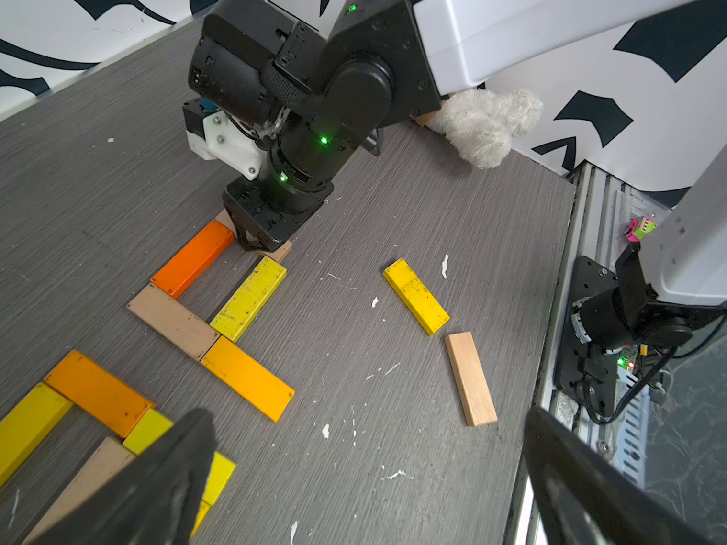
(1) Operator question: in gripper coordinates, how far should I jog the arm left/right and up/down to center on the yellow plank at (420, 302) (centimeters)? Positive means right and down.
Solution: [7.3, 14.1]
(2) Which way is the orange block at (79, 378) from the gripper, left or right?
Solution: left
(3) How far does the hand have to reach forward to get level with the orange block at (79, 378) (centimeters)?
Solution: 13.9
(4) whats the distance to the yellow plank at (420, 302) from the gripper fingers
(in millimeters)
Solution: 298
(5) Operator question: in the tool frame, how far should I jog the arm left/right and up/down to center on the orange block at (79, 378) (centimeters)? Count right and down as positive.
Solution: [-24.6, 13.5]
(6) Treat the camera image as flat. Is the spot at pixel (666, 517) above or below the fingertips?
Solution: below
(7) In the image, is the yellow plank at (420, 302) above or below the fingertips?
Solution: above
